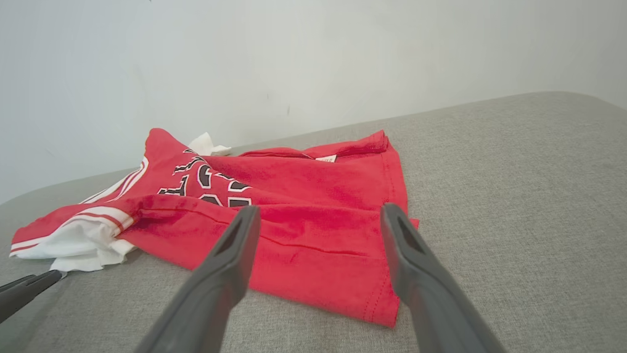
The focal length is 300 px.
Compute the depth of the spot at (588,348) in camera coordinates. -> roughly 5.5 inches
What is the distance between the camera and the spot at (502,244)? -> roughly 8.1 inches
how far the spot at (502,244) from the spot at (0,8) -> roughly 36.5 inches
Of the two, the spot at (262,311) and the spot at (0,8), which one is farther back? -> the spot at (0,8)
Compute the norm of the vector from the spot at (361,262) to the spot at (404,242). -> roughly 4.8 inches
